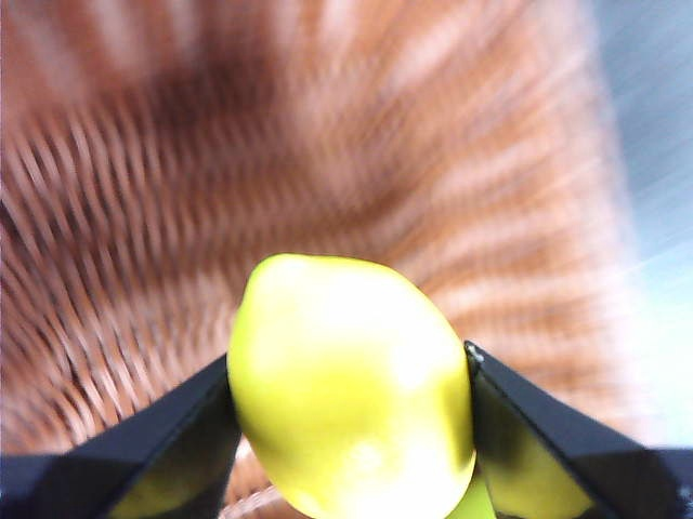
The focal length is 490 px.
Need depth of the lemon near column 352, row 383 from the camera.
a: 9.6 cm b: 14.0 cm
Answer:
a
